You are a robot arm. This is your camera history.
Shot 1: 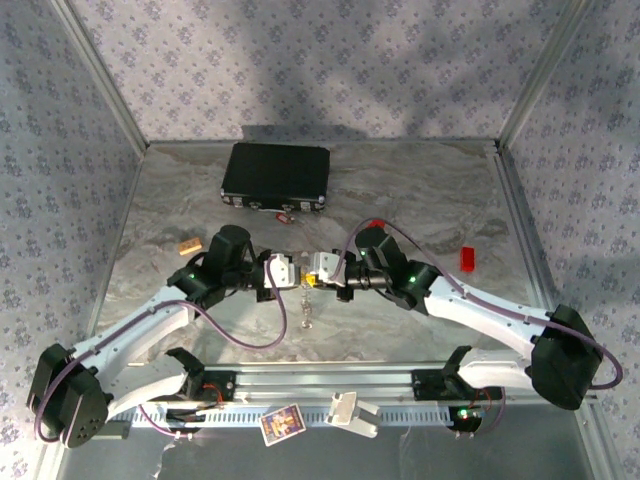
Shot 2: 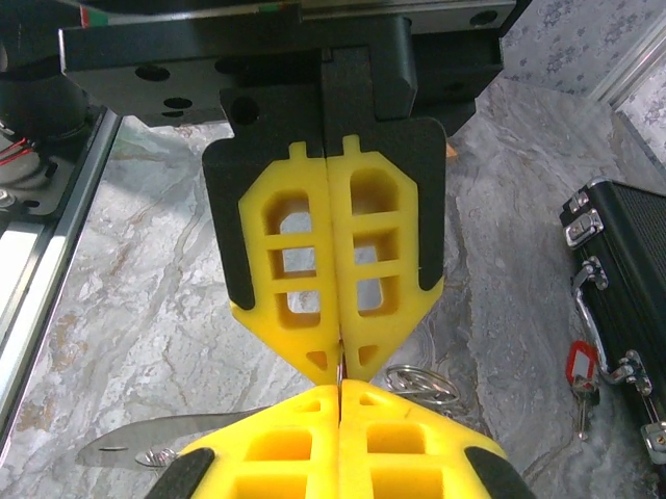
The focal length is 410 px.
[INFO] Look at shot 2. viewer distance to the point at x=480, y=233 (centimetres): 41.2
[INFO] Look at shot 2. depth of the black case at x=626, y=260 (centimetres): 35.3
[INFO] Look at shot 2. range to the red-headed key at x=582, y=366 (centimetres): 34.7
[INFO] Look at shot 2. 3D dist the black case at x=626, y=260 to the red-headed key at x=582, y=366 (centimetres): 10.1
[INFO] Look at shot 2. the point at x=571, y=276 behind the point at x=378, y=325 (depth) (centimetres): 31.2
